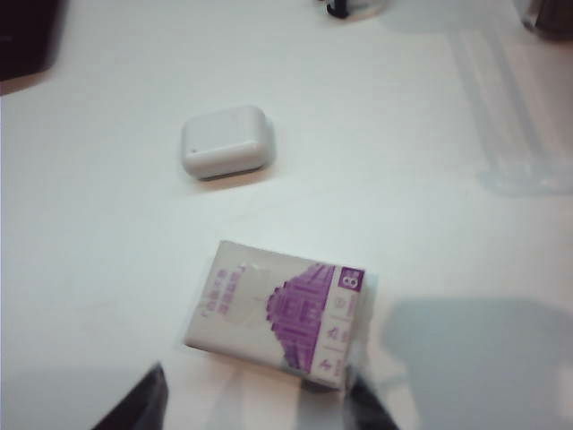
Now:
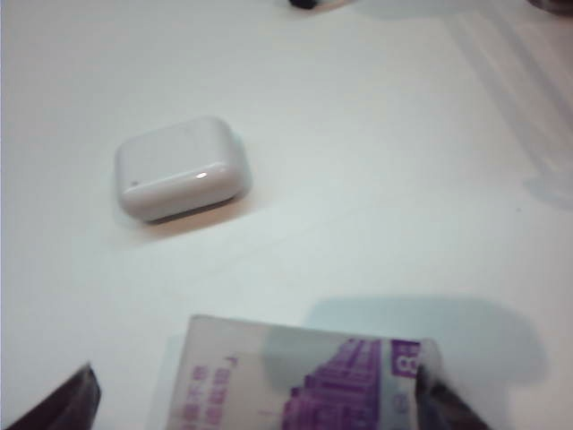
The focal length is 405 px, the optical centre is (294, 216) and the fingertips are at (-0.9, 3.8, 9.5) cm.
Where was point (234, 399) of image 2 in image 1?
[240, 290]
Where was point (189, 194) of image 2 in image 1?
[230, 162]
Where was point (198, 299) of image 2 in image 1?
[228, 233]
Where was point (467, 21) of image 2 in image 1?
[468, 39]
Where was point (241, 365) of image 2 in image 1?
[247, 271]
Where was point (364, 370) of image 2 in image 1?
[321, 282]
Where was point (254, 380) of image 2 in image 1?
[254, 280]
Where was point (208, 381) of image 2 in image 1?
[226, 278]
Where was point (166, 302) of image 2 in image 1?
[207, 234]
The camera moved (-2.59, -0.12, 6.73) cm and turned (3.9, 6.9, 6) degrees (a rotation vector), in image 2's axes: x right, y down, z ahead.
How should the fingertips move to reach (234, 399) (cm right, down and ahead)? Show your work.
Match in image 1: (240, 290)
Lens distortion: small
Without the rotation = (240, 290) rotated by (-3.9, -6.9, -6) degrees = (198, 329)
Parallax in y = 329 - 399 = -70 px
Pixels from centre = 329 - 216 = 113 px
Depth = (focal length × move down - pixels from centre × move ahead) / parallax = (405 × (-0.12) - 113 × 6.73) / (-70) = (-48.6 - 760.49) / (-70) = -809.09 / (-70) = 11.6 cm
Right of the camera = (x - centre x) × depth / focal length = (234 - 294) × 11.6 / 405 = -1.7 cm
Down from the camera = (y - centre y) × depth / focal length = (399 - 216) × 11.6 / 405 = 5.2 cm
Offset = (right, down, depth) - fingertips = (-1.7, 5.2, 11.6) - (-0.9, 3.8, 9.5) = (-0.8, 1.4, 2.1) cm
Would closing now pinch that exact spot? no
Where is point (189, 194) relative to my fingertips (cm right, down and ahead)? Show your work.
Match in image 1: (230, 162)
Lens distortion: small
Without the rotation = (230, 162) rotated by (-3.9, -6.9, -6) degrees = (175, 198)
Parallax in x = 175 - 189 = -14 px
Pixels from centre = 175 - 294 = -119 px
Depth = (focal length × move right - pixels from centre × move ahead) / parallax = (405 × (-2.59) - (-119) × 6.73) / (-14) = (-1048.95 - (-800.87)) / (-14) = -248.08 / (-14) = 17.7 cm
Right of the camera = (x - centre x) × depth / focal length = (189 - 294) × 17.7 / 405 = -4.6 cm
Down from the camera = (y - centre y) × depth / focal length = (194 - 216) × 17.7 / 405 = -1.0 cm
Offset = (right, down, depth) - fingertips = (-4.6, -1.0, 17.7) - (-0.9, 3.8, 9.5) = (-3.7, -4.8, 8.2) cm
Would closing now pinch that exact spot? no
